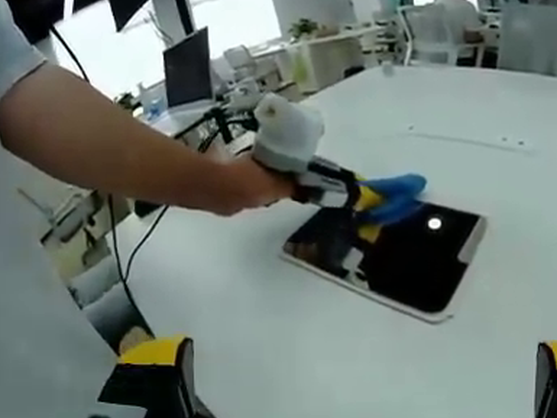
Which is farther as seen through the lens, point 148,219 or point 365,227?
point 148,219

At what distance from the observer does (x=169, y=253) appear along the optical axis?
0.505 m

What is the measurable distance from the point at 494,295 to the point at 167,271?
455 mm

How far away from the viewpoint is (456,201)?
35.8cm

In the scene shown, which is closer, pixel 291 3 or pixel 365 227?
pixel 365 227

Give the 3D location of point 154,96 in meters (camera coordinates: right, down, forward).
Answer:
(-1.831, -1.536, 3.855)

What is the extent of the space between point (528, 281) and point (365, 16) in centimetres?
639.9

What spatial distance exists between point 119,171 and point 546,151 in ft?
2.017

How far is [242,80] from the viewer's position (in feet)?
12.933

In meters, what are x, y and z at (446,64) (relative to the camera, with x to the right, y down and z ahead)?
(1.141, -1.057, 1.757)

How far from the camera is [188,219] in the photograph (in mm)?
584

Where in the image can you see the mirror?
(413, 259)

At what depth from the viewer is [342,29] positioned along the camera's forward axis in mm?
4110

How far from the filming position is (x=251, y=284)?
37.9 centimetres

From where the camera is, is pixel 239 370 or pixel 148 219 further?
pixel 148 219

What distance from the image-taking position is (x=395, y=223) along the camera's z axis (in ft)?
1.192

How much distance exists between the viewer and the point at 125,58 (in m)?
3.625

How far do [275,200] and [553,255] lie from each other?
0.327 metres

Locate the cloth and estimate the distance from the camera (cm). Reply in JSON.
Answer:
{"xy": [394, 194], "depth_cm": 38.3}
